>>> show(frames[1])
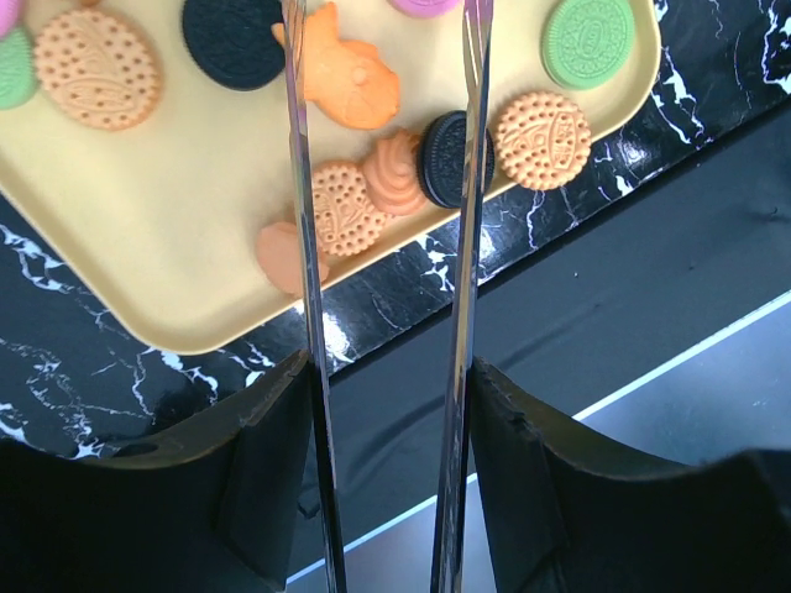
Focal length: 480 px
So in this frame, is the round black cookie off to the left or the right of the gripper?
left
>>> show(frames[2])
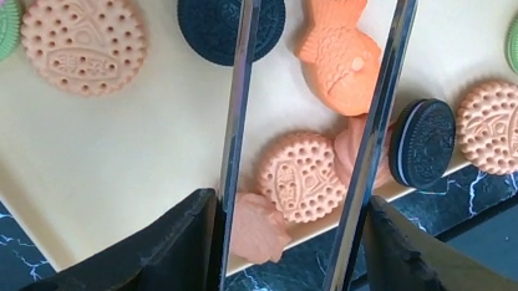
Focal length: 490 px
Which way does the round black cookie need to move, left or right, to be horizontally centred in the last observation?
left
